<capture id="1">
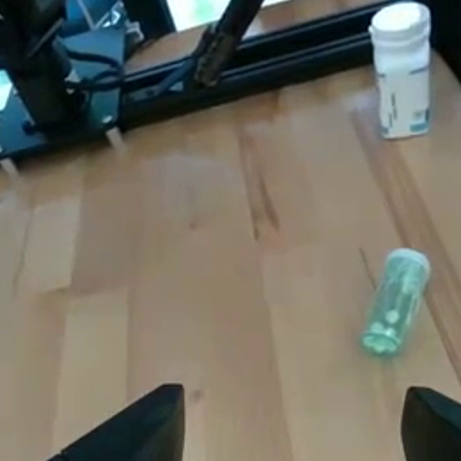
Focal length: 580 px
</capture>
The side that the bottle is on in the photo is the right.
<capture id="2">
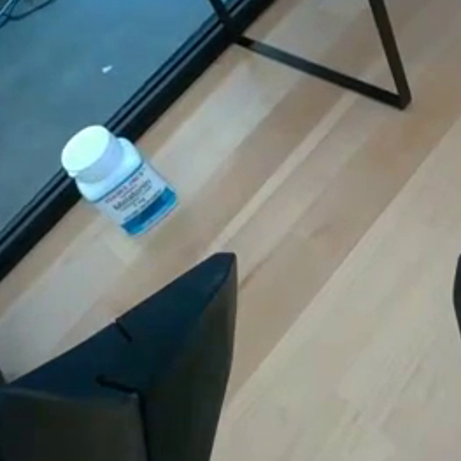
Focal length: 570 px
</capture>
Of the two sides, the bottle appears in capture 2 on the left.
